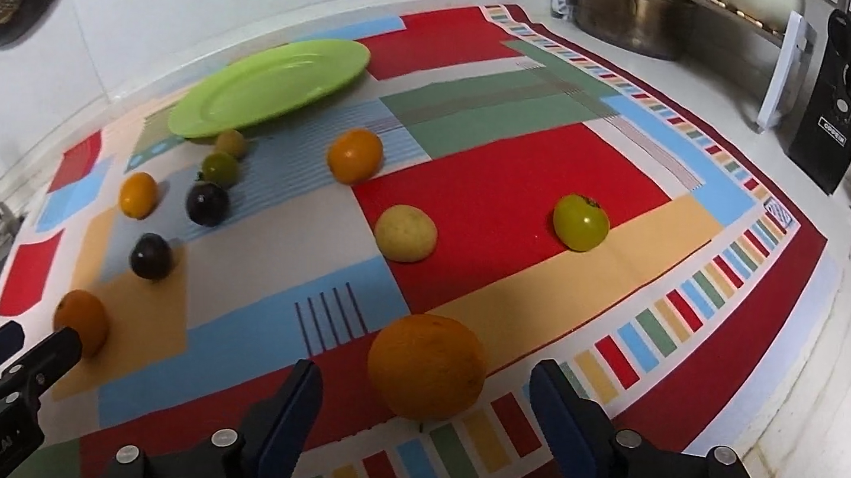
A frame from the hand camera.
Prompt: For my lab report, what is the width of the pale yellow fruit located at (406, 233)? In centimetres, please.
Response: 2.9cm.

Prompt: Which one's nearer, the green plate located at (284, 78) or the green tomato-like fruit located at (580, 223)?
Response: The green tomato-like fruit.

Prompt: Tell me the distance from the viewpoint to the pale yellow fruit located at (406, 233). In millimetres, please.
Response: 165mm.

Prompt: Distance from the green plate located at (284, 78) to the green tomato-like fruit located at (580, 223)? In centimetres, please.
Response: 33.8cm.

